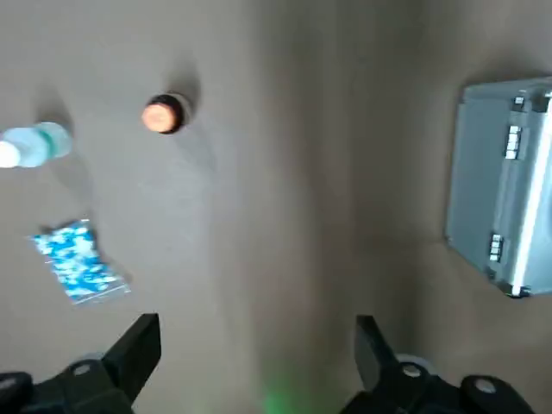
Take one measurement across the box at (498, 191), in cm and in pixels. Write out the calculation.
Actual size ≈ 25.5 cm
Endpoints: (498, 82), (498, 287)
Size in pixels = 287 - 82 = 205 px
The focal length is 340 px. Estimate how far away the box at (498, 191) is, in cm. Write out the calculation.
Depth = focal length · actual size / size in pixels = 340 · 25.5 / 205 = 42.3 cm
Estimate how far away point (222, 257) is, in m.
0.526
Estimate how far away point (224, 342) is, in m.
0.589
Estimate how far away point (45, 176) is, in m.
0.458
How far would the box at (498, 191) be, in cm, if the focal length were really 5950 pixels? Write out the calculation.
Depth = focal length · actual size / size in pixels = 5950 · 25.5 / 205 = 740.1 cm
